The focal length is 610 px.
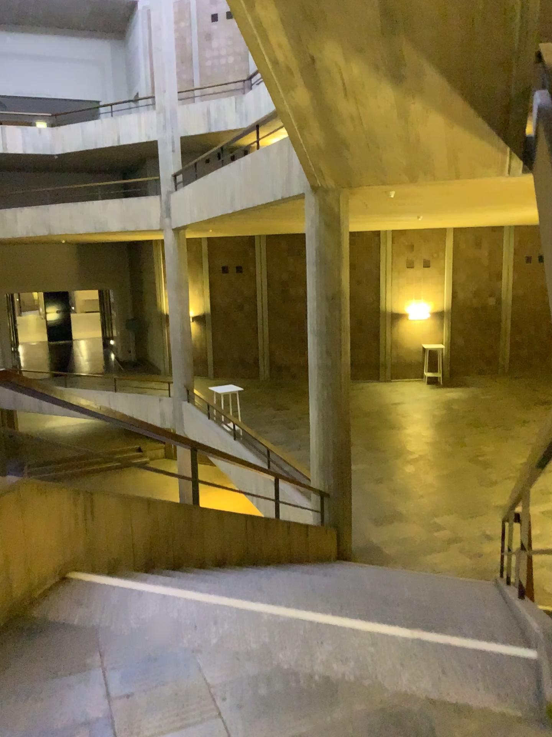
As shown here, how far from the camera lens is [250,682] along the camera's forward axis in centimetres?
197

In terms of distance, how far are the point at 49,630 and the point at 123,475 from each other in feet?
3.59

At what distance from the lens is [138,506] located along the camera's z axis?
334 centimetres

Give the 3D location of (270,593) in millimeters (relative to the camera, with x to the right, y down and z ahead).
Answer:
(-21, 1058, 2785)

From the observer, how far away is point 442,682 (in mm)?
1943

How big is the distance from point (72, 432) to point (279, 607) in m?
1.27

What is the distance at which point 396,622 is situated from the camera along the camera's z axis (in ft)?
7.54

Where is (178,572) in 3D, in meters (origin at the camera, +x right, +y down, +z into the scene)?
(-0.51, 1.12, 3.22)

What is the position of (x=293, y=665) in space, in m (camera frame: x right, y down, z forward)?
(0.06, 1.02, 2.05)

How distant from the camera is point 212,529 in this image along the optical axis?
167 inches

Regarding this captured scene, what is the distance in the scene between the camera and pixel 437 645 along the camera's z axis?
2.14 m

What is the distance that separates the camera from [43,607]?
2.44 meters

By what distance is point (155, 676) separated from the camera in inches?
79.0

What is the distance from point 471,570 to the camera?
177 inches
